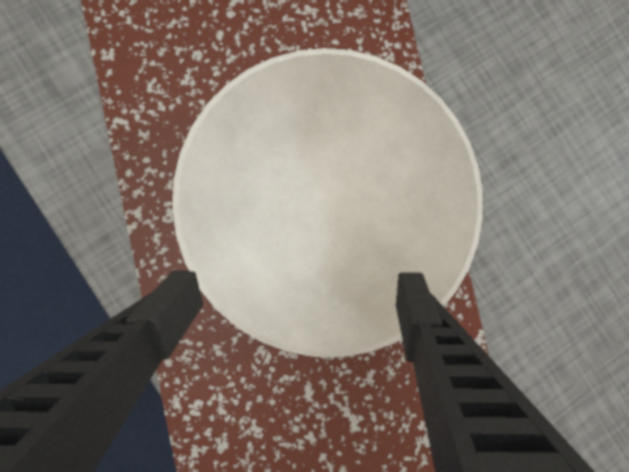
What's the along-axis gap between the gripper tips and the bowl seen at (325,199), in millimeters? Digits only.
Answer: 134
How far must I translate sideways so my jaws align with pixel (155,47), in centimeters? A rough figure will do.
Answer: left 12
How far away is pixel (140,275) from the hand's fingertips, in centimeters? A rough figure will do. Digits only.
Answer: 17
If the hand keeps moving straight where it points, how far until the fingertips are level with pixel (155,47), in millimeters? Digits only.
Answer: 180
